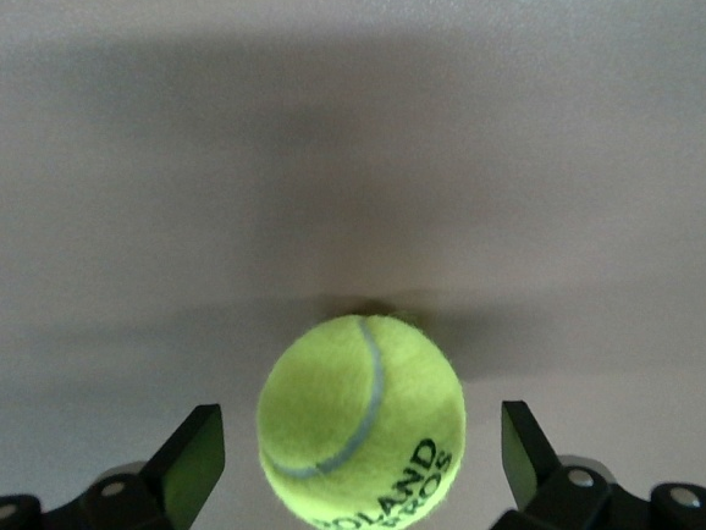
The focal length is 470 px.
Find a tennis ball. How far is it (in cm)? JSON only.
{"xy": [362, 419], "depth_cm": 12.6}
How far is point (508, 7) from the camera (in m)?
0.133
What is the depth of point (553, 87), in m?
0.141
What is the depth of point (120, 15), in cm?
13.4
